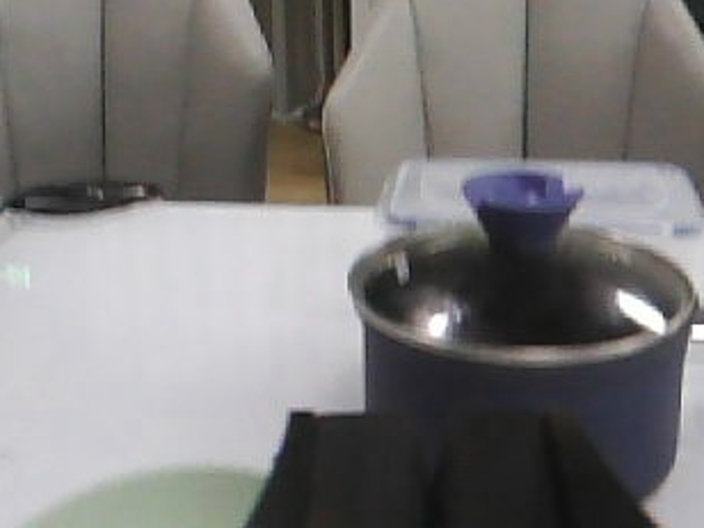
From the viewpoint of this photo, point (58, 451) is sixty centimetres away.
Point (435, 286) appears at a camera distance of fifty-five centimetres.
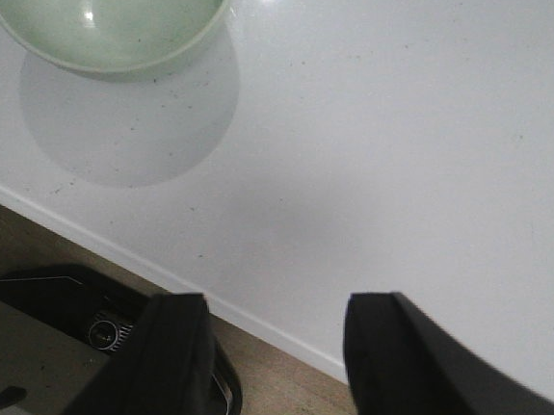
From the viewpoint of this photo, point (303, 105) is thirty centimetres away.
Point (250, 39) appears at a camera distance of thirty-one centimetres.
